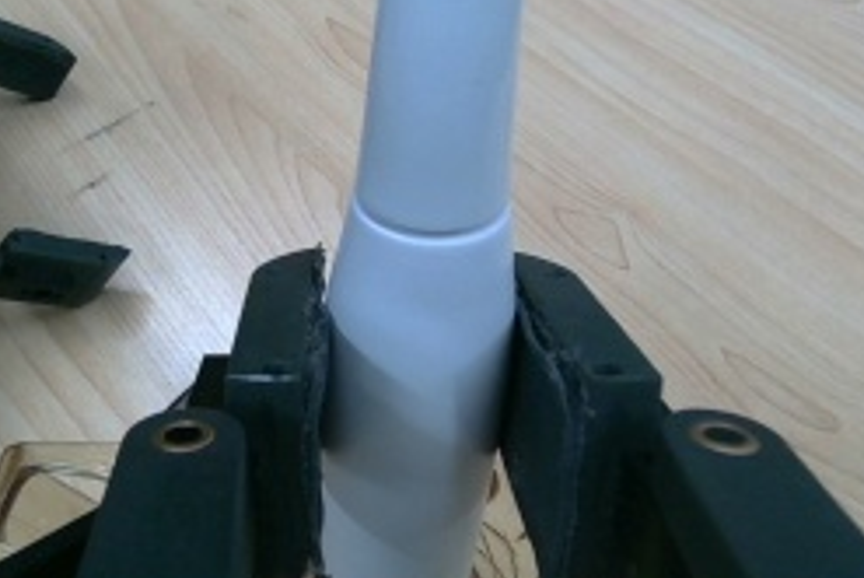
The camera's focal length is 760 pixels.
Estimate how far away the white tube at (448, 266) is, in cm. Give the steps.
Physical span ≈ 1.9 cm
Edges: (338, 262), (509, 269)
Span in the image = √((509 − 338)² + (269 − 262)²) = 171 px
Depth = focal length × physical span / span in the image = 760 × 1.9 / 171 = 8.4 cm
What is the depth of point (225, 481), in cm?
6.4
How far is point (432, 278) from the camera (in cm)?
8.2
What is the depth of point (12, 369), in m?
0.235
